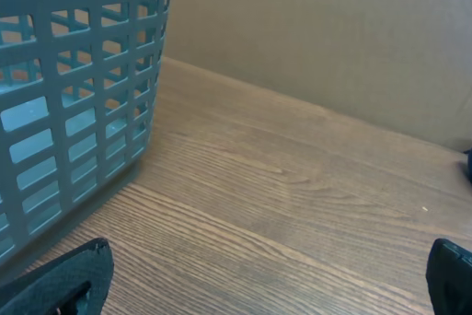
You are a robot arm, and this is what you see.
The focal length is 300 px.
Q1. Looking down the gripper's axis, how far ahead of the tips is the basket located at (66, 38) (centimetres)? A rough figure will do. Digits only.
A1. 11

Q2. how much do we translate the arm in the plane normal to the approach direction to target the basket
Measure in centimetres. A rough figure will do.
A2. 12 left, then 5 up

